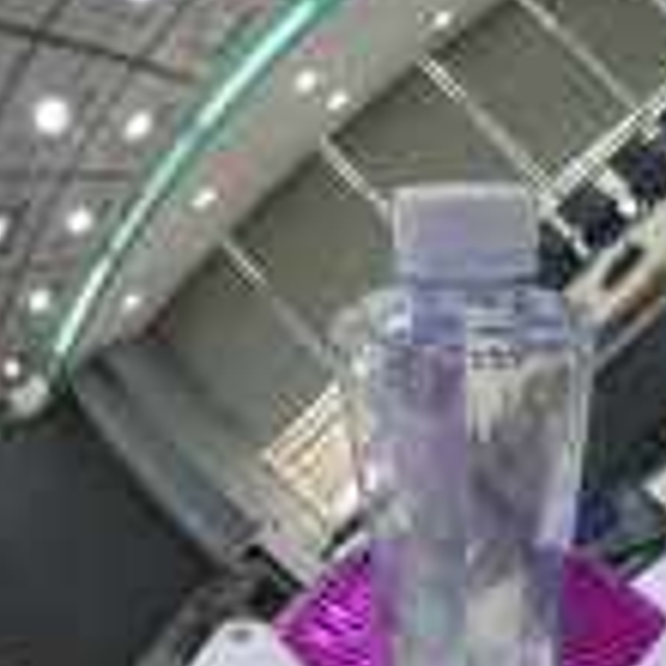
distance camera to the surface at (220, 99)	3.35 metres
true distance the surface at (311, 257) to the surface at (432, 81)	2.17 metres
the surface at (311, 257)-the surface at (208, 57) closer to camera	the surface at (208, 57)
